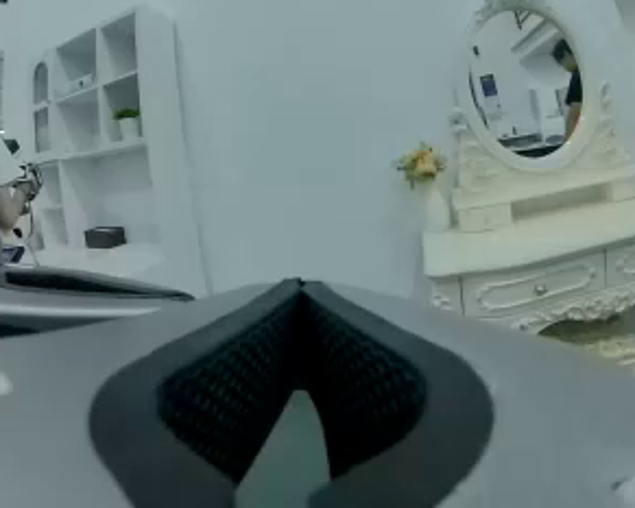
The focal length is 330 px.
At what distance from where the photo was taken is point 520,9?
0.881 meters

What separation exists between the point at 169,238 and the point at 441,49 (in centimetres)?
135.9

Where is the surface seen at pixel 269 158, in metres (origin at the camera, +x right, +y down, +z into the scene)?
(-0.203, -0.394, 1.347)

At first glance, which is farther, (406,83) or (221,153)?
(221,153)

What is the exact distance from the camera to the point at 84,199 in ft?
5.338

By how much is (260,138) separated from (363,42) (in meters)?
0.589

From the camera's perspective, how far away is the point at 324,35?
1.112m

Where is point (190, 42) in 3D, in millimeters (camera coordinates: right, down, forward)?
(-616, -963, 1277)

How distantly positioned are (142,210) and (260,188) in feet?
2.285

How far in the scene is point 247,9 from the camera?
1154 millimetres

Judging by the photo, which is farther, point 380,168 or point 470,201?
point 380,168

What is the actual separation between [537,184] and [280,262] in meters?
1.065

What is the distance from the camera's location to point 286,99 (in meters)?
1.242

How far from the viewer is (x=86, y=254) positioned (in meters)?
1.550

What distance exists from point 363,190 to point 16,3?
3.161 m

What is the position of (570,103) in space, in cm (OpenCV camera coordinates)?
(95.2, -47.1, 97.4)

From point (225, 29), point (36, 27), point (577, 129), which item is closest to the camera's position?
point (577, 129)

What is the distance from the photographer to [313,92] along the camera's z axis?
1.204 meters

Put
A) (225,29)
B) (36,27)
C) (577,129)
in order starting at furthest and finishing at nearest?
(36,27) > (225,29) > (577,129)

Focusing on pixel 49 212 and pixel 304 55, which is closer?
pixel 304 55

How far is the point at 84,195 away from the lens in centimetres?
162.0

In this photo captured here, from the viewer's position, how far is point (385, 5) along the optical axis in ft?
3.297

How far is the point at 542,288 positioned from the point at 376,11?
3.600ft
